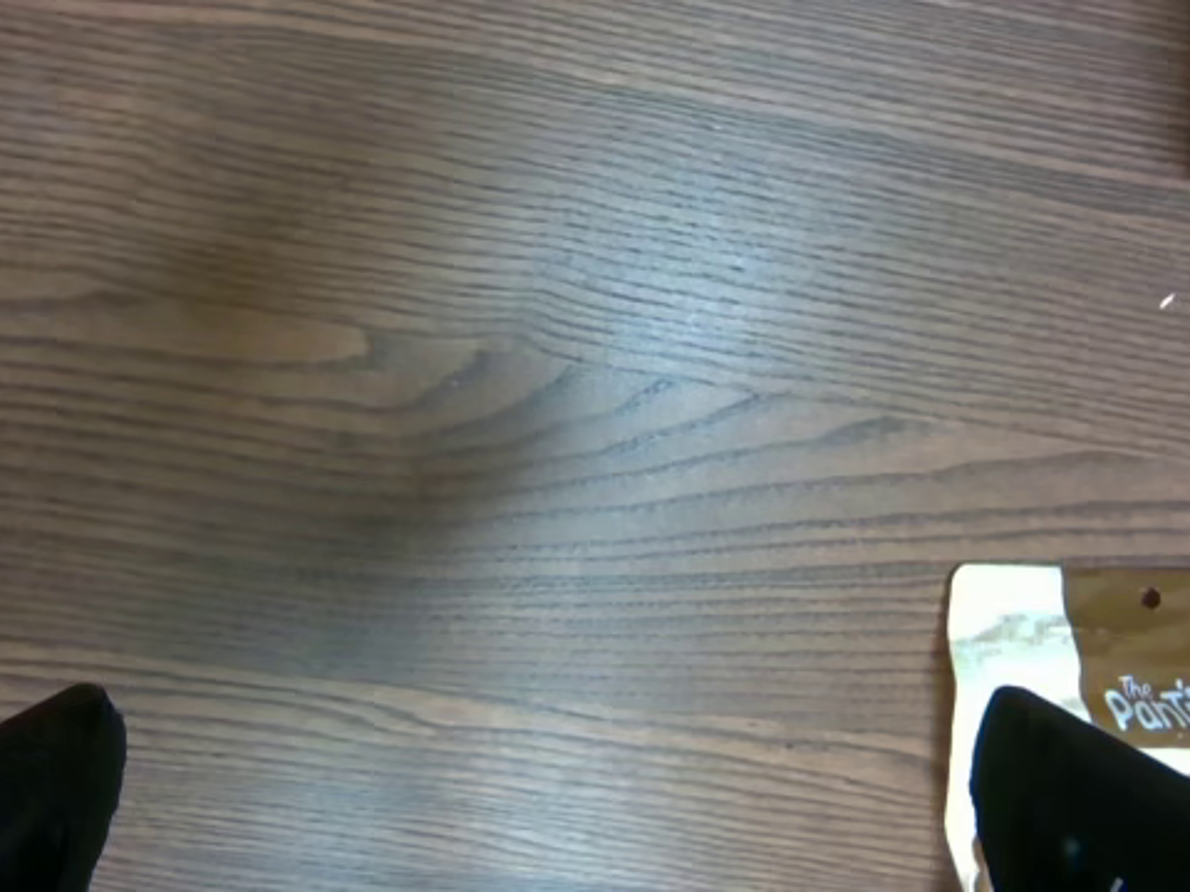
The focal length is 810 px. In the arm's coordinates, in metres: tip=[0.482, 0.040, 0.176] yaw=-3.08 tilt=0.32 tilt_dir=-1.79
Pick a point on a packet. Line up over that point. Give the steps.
Packet: at (1173, 655)
Going straight down, the gripper lands at: (483, 467)
Error right in the image ≈ 0.265 m
Error up in the image ≈ -0.074 m
Image right, in the arm's axes = (cos(yaw), sin(yaw)) = (cos(-3.08), sin(-3.08)) = (-0.998, -0.062)
Image up, in the arm's axes = (-sin(yaw), cos(yaw)) = (0.062, -0.998)
Move = error right × image right + error up × image up = 0.265 × (-0.998, -0.062) + (-0.074) × (0.062, -0.998) = (-0.269, 0.057) m
Target = tip + move = (0.482, 0.040) + (-0.269, 0.057) = (0.213, 0.097) m
Length of the move = √((-0.269)² + 0.057²) = 0.275 m
Lined up before moving (within 0.02 m)? 0.275 ≥ 0.02, so no
